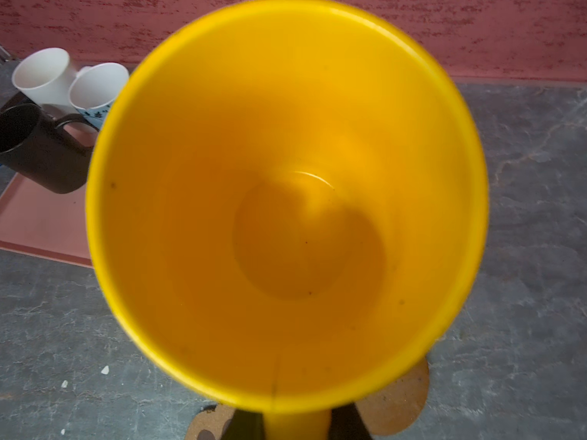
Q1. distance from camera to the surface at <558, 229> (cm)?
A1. Roughly 32.4 centimetres.

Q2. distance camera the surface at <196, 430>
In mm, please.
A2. I'd say 276 millimetres.

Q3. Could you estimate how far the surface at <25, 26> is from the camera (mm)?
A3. I'd estimate 508 millimetres.

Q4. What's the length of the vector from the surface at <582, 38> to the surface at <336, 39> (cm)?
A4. Estimated: 55.0 centimetres.

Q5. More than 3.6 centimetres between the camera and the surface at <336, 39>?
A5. yep

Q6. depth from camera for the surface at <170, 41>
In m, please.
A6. 0.057 metres from the camera.

